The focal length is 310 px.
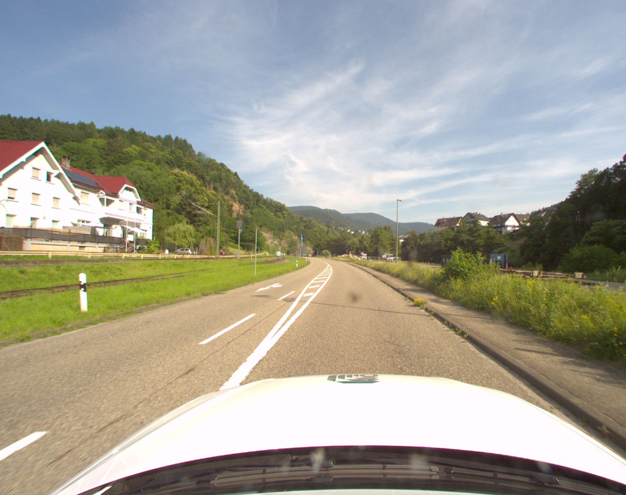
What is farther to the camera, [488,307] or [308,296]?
[308,296]

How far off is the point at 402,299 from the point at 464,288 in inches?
86.8

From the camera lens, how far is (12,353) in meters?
5.87

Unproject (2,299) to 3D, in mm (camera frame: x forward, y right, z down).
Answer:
(11164, -9802, 1663)

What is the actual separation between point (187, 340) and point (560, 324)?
6.80 meters

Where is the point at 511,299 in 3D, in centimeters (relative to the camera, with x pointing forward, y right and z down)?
(671, 465, 120)

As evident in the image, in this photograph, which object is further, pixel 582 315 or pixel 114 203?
pixel 114 203

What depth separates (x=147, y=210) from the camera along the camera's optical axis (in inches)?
2284

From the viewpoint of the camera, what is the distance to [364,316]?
7.95m

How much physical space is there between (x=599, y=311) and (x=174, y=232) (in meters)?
88.0

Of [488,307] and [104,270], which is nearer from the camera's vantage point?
[488,307]

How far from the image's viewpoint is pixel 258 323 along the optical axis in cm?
762

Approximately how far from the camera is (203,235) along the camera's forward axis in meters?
77.6

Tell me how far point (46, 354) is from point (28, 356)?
0.22m

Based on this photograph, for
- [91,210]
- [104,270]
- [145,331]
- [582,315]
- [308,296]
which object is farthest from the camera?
[91,210]

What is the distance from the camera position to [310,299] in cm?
1153

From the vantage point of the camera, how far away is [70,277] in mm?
18306

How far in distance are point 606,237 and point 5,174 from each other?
361ft

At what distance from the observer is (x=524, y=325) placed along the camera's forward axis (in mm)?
5772

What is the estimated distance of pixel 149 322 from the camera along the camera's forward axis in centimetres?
823

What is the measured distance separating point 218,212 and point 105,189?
1759 centimetres

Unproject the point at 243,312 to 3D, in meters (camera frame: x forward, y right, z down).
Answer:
(9.29, -1.95, 1.87)

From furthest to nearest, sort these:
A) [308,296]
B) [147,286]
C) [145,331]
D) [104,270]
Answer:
[104,270]
[147,286]
[308,296]
[145,331]
